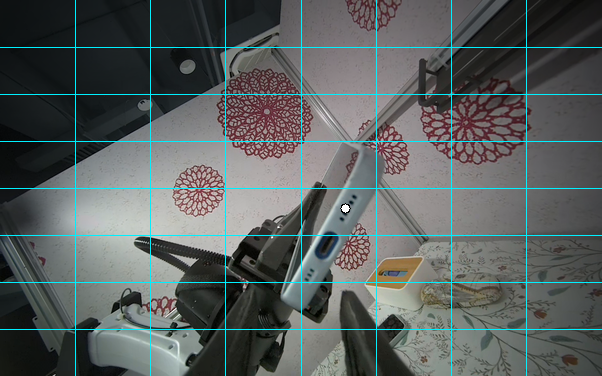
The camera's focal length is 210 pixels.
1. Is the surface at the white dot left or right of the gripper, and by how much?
Right by 1.9 centimetres.
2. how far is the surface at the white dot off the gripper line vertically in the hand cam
Up by 4.3 centimetres.
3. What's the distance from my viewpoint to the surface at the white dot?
~8.0 centimetres.
